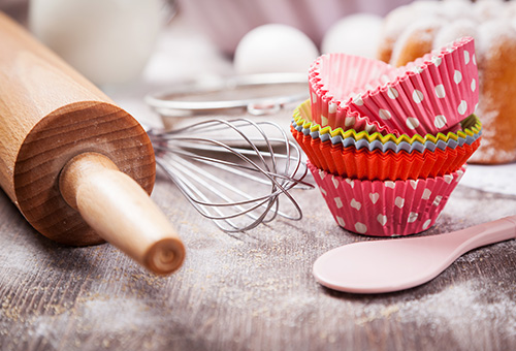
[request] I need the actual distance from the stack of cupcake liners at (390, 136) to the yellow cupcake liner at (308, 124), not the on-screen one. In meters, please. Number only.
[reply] 0.031
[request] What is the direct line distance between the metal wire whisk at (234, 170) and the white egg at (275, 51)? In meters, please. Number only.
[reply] 0.141
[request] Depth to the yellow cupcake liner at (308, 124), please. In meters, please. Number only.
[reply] 0.318
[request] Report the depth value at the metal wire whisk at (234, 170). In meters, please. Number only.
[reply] 0.385
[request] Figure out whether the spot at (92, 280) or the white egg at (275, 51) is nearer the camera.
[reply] spot at (92, 280)
